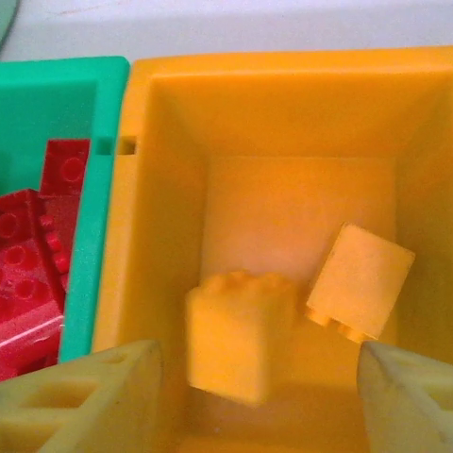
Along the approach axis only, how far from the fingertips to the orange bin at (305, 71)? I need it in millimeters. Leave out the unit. 64
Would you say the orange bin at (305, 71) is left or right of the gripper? right
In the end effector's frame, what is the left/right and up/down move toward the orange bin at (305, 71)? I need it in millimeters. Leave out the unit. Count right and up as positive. (14, 63)
